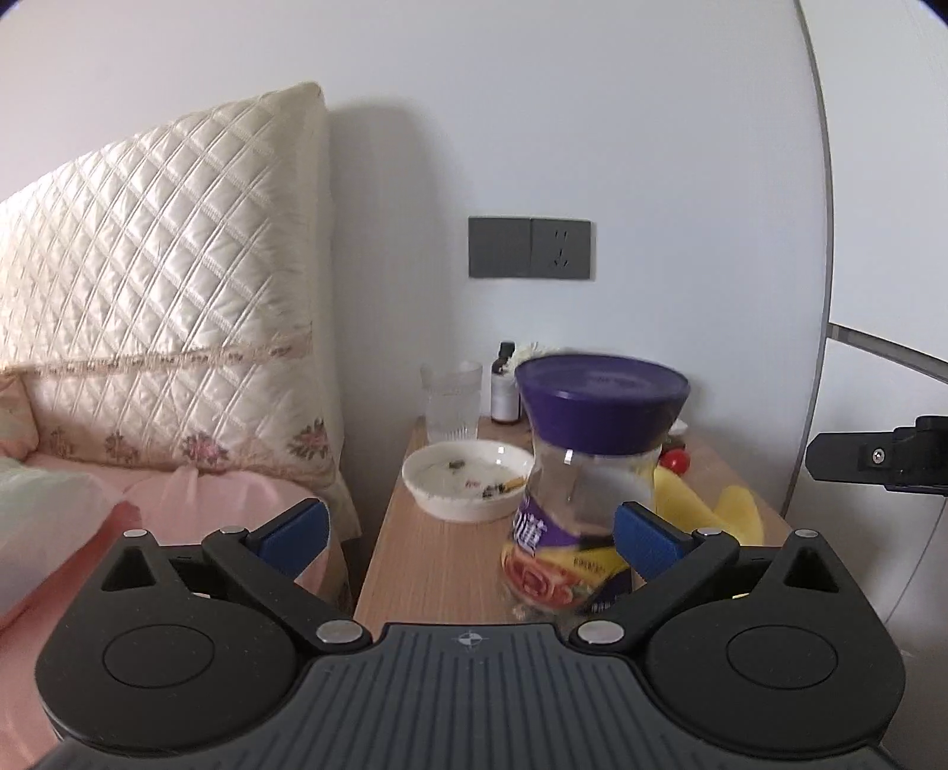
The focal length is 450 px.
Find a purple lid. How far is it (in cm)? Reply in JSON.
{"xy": [591, 404], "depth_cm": 20.5}
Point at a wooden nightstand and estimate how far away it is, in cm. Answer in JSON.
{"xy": [432, 570], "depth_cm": 31.9}
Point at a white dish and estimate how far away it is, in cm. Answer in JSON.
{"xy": [445, 477], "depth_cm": 44.9}
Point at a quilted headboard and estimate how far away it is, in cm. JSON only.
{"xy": [166, 282], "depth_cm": 44.9}
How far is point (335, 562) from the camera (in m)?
0.474
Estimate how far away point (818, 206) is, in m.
0.506
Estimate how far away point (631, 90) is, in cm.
49.8
